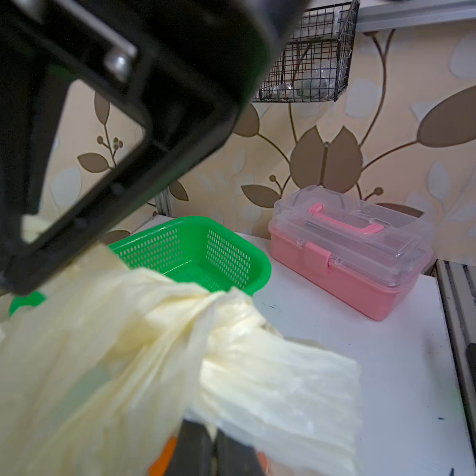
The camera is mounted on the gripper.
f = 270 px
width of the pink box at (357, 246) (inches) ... 6.8
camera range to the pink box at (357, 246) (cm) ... 43.5
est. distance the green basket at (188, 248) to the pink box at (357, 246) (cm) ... 33.3
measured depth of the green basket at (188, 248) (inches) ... 23.4
